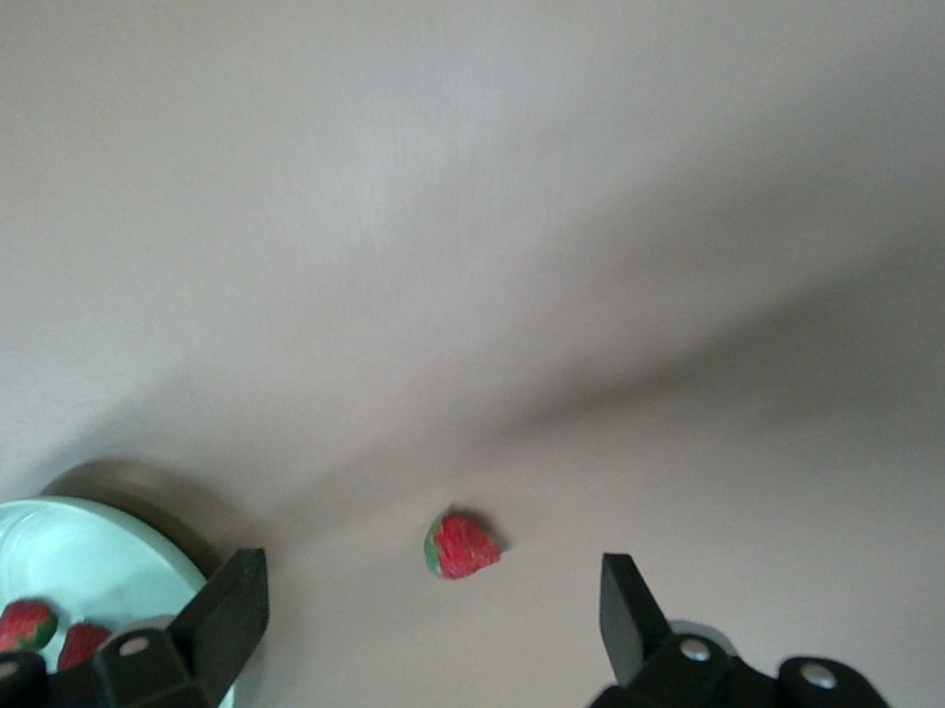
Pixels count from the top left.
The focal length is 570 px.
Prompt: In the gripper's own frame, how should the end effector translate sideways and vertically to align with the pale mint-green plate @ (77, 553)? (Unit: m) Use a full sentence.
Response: To center the pale mint-green plate @ (77, 553) on the tool axis, the gripper moves 0.248 m to the left and 0.093 m down.

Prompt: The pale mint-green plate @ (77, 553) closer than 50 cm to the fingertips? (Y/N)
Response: Y

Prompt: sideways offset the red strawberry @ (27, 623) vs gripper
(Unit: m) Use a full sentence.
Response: Relative to the jaws, the side-to-side position of the red strawberry @ (27, 623) is 0.284 m to the left.

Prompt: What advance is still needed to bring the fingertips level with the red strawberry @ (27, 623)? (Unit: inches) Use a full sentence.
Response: Along the tool axis, the red strawberry @ (27, 623) sits beyond the tool tip by 7.8 in.

